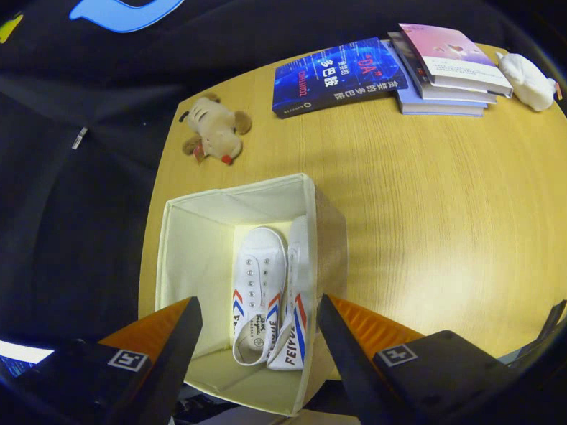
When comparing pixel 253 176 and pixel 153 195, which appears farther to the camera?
pixel 153 195

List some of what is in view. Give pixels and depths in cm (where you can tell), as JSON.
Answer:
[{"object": "blue book", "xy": [338, 77], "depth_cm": 35.7}, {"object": "open cream fabric storage box", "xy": [187, 244], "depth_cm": 30.5}, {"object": "small plush animal", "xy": [215, 131], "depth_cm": 45.2}, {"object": "white plush toy", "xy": [528, 82]}]

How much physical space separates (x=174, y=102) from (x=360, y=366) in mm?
979

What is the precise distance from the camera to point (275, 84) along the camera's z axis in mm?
450

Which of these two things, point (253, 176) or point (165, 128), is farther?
point (165, 128)

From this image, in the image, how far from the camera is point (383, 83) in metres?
0.316

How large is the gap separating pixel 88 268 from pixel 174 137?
2.299 feet

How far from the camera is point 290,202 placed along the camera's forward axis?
0.901ft

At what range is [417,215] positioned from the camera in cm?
30.2

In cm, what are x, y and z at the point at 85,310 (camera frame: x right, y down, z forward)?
(-80.8, 47.9, 63.0)

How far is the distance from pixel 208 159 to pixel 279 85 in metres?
0.261

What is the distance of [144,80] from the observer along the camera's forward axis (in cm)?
58.5

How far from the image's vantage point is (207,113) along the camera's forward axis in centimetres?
47.8

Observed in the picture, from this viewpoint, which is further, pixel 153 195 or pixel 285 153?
pixel 153 195

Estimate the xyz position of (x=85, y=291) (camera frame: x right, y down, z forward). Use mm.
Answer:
(-798, 379, 654)

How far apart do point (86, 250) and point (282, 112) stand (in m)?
0.916

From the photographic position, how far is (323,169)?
39.1 centimetres

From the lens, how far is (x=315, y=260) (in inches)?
7.20
